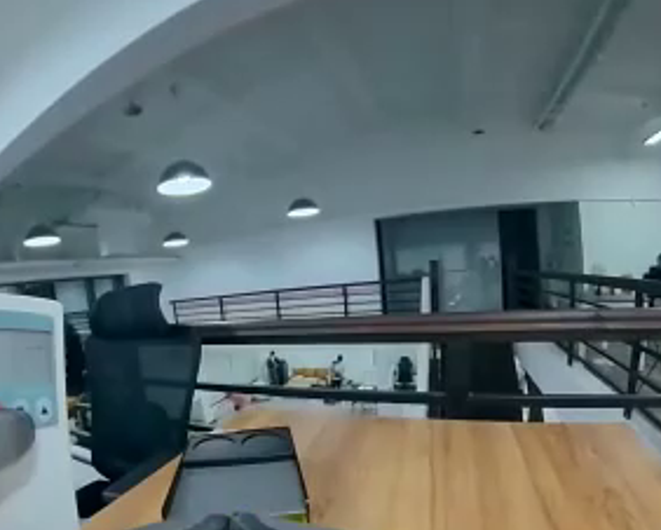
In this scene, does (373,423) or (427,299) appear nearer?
(373,423)

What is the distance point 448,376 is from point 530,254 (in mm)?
5890

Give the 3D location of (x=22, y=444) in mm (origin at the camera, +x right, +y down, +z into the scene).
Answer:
(-138, 79, 108)

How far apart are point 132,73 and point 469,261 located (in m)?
5.83

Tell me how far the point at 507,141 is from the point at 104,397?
6065 millimetres

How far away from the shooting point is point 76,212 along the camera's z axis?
4.53m

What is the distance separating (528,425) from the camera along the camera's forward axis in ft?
2.54

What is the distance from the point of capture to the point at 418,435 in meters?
0.77

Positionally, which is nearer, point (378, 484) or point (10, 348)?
point (10, 348)

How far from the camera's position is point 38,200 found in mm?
4009

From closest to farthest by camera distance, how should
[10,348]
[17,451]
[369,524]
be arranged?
1. [17,451]
2. [10,348]
3. [369,524]

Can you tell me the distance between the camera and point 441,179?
227.44 inches

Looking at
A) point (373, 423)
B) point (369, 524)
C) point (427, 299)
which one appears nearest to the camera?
point (369, 524)

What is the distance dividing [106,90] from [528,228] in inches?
246.94

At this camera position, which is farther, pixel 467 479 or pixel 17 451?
pixel 467 479

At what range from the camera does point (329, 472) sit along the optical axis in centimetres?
61.4

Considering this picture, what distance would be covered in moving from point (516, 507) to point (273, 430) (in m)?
0.45

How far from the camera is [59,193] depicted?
14.082 feet

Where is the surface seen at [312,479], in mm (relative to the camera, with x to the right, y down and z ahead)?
(-16, 393, 588)

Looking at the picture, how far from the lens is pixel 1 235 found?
3.54m

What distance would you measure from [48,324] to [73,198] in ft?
18.93

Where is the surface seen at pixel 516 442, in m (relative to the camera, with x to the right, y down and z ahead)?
(0.420, 0.355, 0.701)

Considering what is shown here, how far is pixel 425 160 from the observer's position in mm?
5769
